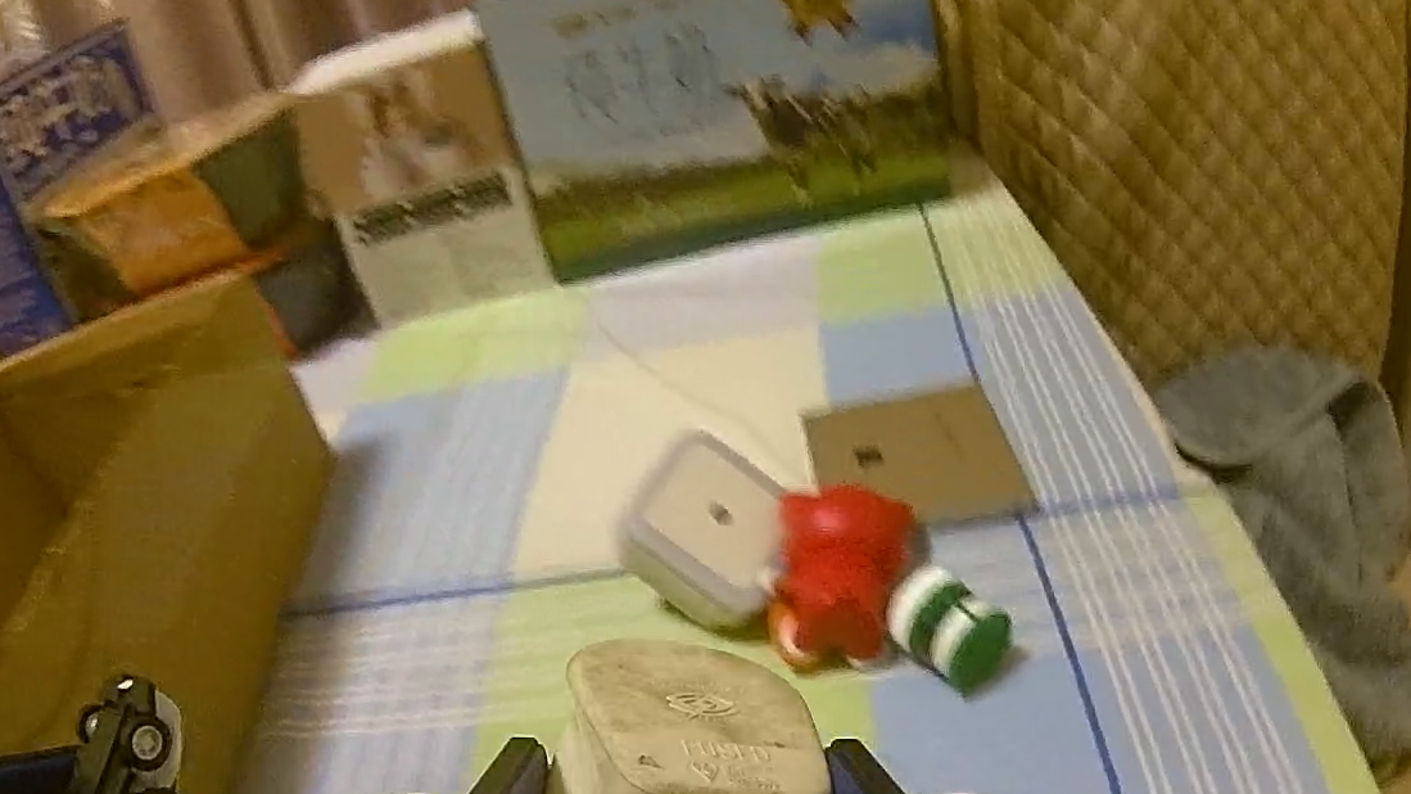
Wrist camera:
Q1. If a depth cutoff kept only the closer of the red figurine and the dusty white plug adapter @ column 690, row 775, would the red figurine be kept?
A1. no

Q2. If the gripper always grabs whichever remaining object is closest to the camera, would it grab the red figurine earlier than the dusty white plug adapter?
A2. no

